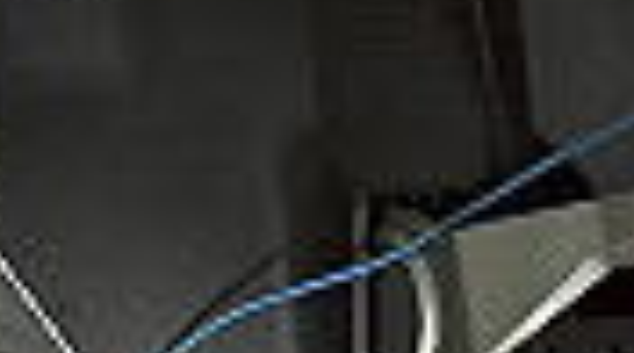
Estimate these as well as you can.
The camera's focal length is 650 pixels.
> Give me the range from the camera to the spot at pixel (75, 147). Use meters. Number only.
0.39
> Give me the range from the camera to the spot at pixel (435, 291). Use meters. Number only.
0.38
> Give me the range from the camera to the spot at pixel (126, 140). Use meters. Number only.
0.40
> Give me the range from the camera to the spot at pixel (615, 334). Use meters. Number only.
0.33
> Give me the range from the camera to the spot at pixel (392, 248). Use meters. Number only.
0.40
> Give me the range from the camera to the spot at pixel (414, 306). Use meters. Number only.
0.39
